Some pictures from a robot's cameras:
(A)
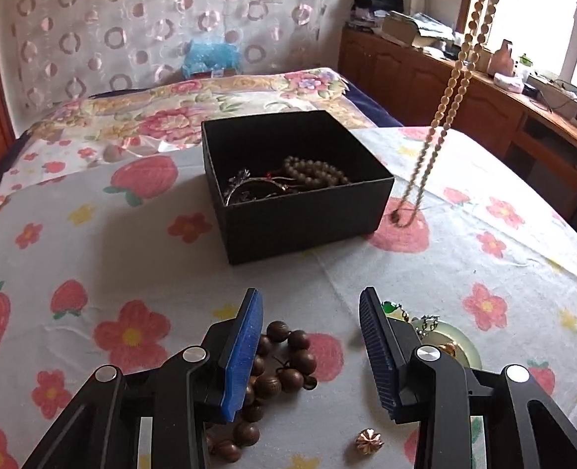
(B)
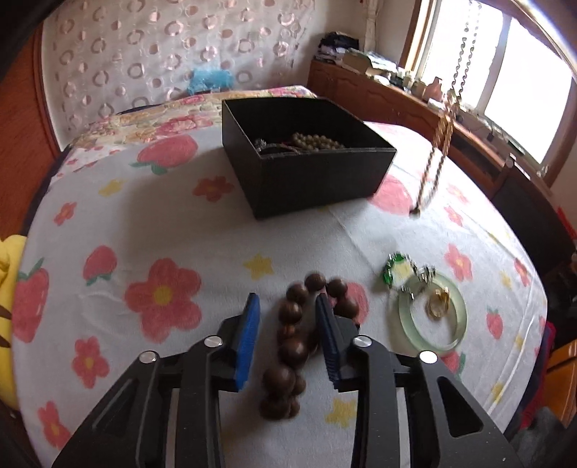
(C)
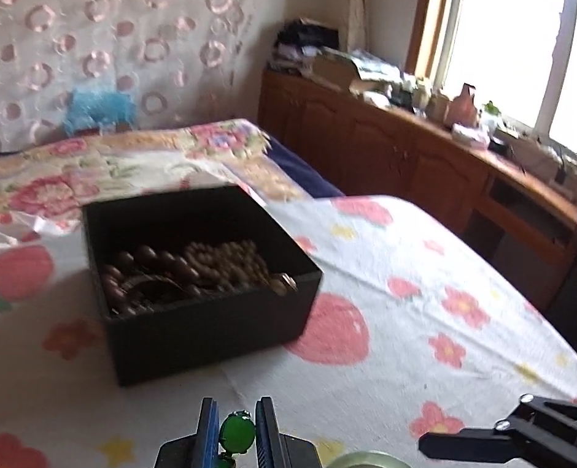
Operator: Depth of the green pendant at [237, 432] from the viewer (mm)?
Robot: 108 mm.
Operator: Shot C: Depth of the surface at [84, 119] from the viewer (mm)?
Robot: 1707 mm.
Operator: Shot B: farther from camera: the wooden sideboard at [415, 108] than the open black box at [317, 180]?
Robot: Yes.
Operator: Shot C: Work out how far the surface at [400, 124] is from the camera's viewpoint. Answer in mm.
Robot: 1514 mm.
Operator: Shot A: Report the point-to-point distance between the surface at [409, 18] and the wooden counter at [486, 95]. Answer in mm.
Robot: 680 mm.
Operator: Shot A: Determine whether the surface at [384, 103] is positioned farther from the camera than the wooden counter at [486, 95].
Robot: Yes.
